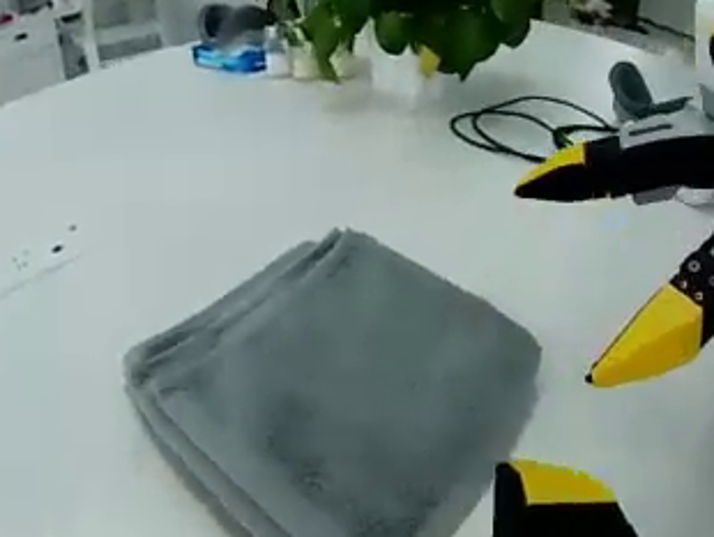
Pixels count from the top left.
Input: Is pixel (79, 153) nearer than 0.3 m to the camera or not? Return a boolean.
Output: False
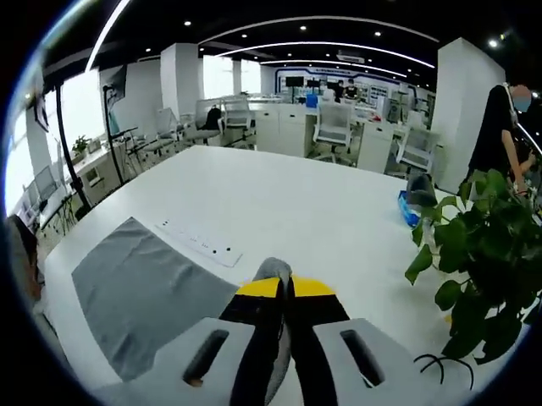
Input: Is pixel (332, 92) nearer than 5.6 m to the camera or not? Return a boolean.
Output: True
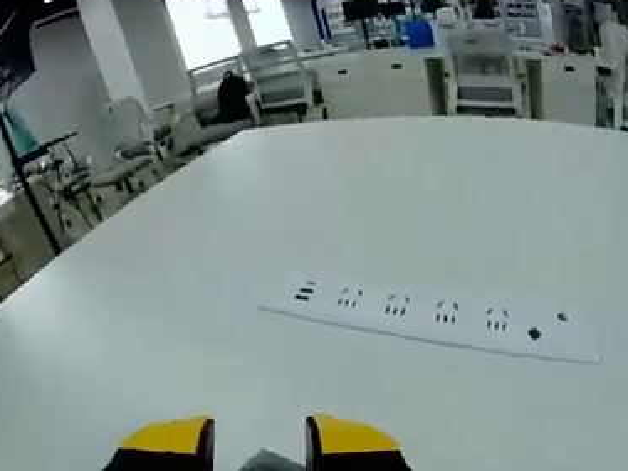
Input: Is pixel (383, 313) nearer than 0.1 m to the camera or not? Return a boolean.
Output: False
